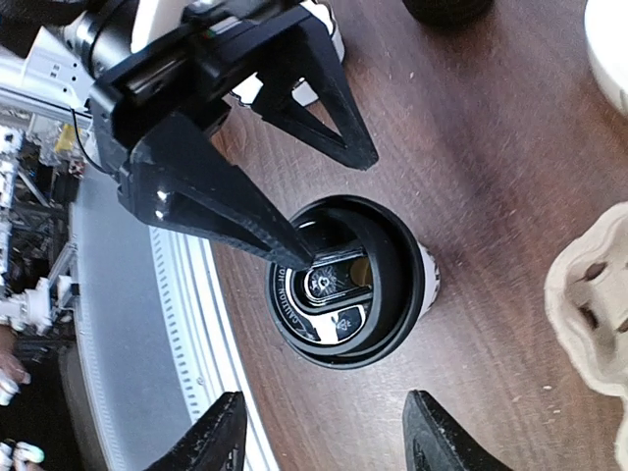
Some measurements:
[request] Tell me which of the spot at column 573, row 161 and the spot at column 159, row 357 sits nearer to the lens.
[reply] the spot at column 573, row 161
[request] If you measured straight from the spot at column 228, row 410 to the spot at column 466, row 19 with a ruler, what would you get in centimeters?
[reply] approximately 31.8 cm
[request] Tell me the distance from the viewpoint to the spot at column 147, row 422. Give it in centimeters.
[reply] approximately 43.3 cm
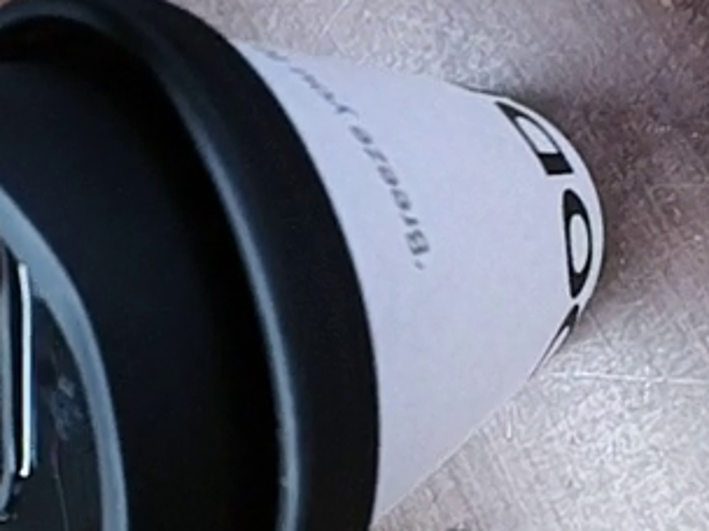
[request] Tell me which of the spot at column 635, row 464 and the spot at column 397, row 341 sits nearer to the lens.
[reply] the spot at column 397, row 341
[request] If you measured straight from the spot at column 85, row 50 to the spot at column 621, row 387 with a ruler, what would you get in centimeters?
[reply] approximately 13.0 cm
[request] Tell me the distance from the viewpoint to the spot at column 85, row 50. Give it in centimeters.
[reply] approximately 7.8 cm
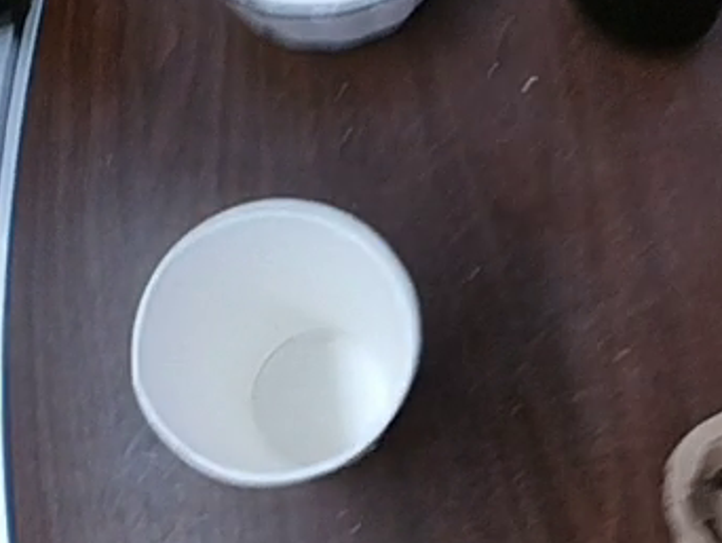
[request] Tell me which of the spot at column 47, row 62 and the spot at column 366, row 419 sits nearer to the lens.
[reply] the spot at column 366, row 419
[request] If you measured straight from the spot at column 564, row 1 to the spot at column 706, row 453 with a ruler, what would you get in centimeters?
[reply] approximately 26.5 cm
[request] Tell me the distance from the viewpoint to the spot at column 478, row 427. Give it in centimeters.
[reply] approximately 30.4 cm
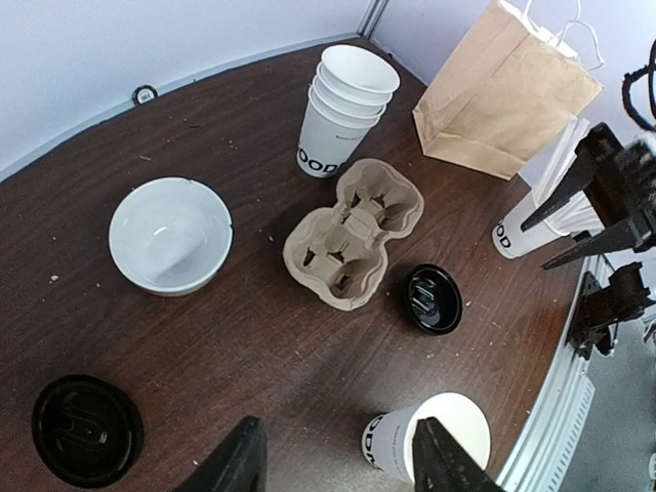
[request] Tell me which of the spot at column 157, row 166 and the spot at column 169, row 256 sits nearer to the lens.
[reply] the spot at column 169, row 256
[request] If you measured straight from the spot at column 555, row 216 to the spot at column 169, row 256 with a ruler, what would you get in centimeters?
[reply] approximately 47.2 cm
[request] Tell me the distance from the viewpoint to the spot at column 555, row 216. Give it in centimeters.
[reply] approximately 39.8 cm
